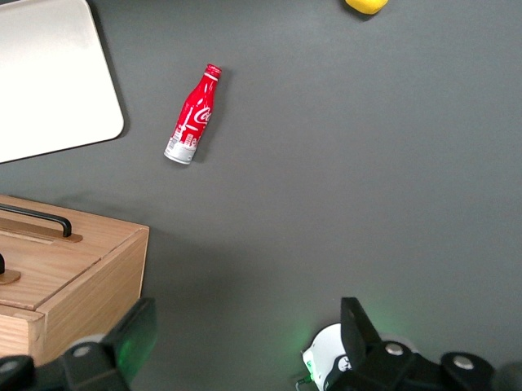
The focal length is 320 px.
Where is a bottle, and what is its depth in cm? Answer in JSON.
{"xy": [198, 106], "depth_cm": 56.7}
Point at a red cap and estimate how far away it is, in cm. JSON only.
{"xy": [213, 69], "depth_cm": 56.3}
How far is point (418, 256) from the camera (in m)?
0.68
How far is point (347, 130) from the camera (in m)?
0.62
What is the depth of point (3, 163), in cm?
64.5
